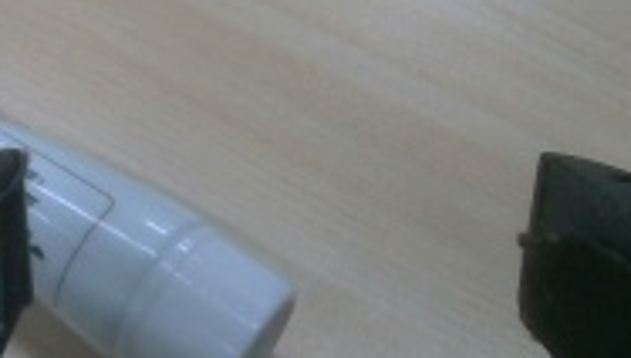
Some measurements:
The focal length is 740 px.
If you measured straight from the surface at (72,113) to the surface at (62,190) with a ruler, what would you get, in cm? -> Roughly 5.6 centimeters in a straight line.
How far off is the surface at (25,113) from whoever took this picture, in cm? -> Depth: 16.8 centimeters.
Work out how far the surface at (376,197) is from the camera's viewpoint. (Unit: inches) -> 6.8 inches from the camera.
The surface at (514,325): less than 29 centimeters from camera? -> yes
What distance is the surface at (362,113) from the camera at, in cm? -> Close to 18.3 centimeters.
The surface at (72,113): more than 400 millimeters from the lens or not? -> no
